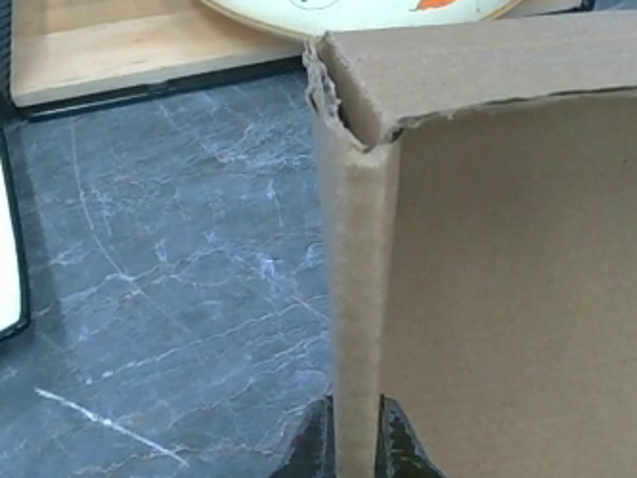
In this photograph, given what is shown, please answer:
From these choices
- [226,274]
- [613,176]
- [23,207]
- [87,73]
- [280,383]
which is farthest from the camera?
[87,73]

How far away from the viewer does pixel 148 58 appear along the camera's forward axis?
37.5 centimetres

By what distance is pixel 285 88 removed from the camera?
1.237 ft

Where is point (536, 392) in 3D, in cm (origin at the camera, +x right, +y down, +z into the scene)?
(5.3, 3.7, 17.6)

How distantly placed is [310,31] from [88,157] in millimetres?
116

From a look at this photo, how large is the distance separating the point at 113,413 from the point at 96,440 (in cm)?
1.1

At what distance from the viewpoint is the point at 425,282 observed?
16.7 cm

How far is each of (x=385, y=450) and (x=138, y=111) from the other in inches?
11.56

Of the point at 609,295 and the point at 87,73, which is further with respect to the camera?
the point at 87,73

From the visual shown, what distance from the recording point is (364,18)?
365mm

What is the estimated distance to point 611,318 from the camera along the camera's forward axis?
173 mm

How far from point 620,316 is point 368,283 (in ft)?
0.344

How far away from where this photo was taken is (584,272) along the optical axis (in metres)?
0.170

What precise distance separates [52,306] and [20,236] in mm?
31

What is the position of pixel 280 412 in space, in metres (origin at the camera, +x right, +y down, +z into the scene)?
(-0.014, 0.063, 0.268)

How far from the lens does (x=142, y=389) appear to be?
0.278 metres

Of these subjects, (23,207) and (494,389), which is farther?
(23,207)

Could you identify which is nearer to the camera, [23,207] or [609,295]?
[609,295]

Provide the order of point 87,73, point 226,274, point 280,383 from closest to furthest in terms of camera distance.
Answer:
point 280,383
point 226,274
point 87,73

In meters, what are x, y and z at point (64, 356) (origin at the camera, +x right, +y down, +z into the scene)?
(-0.097, 0.045, 0.290)

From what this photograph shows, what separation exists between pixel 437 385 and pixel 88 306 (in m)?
0.177

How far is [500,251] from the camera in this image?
16.7 cm

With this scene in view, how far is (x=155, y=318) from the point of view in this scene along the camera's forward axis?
298 millimetres
